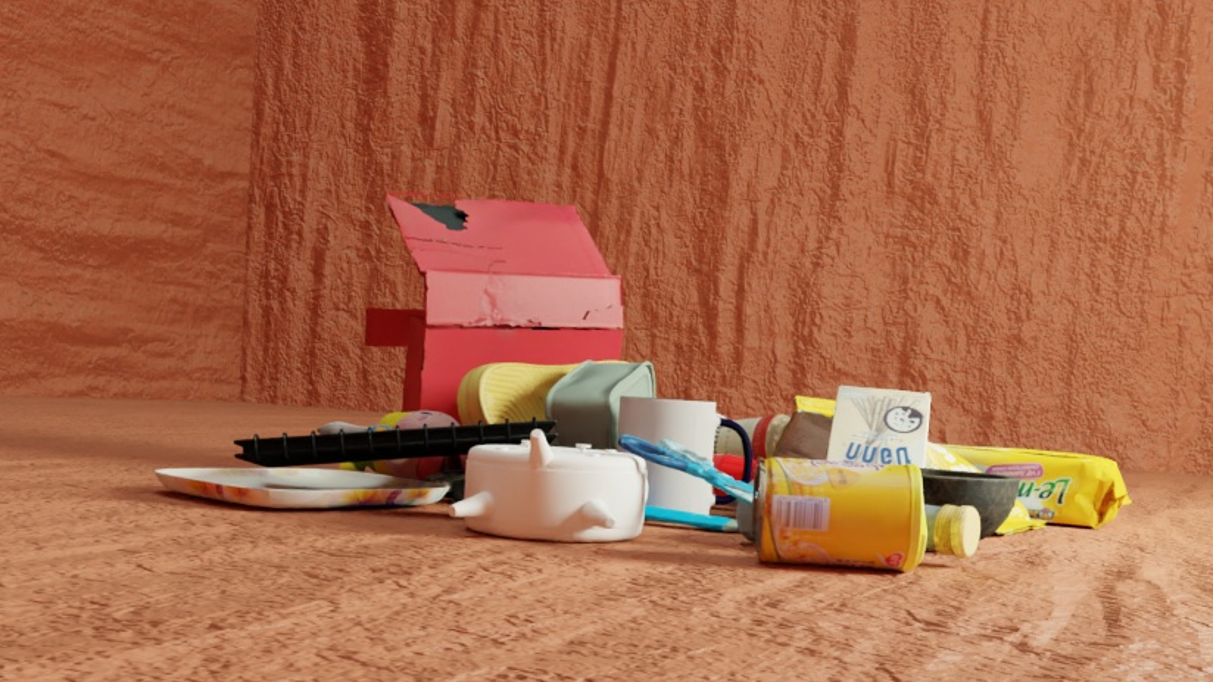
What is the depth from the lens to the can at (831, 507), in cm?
85.0
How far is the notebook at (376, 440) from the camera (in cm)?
105.6
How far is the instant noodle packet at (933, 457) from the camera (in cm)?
123.7
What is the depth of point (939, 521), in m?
0.909
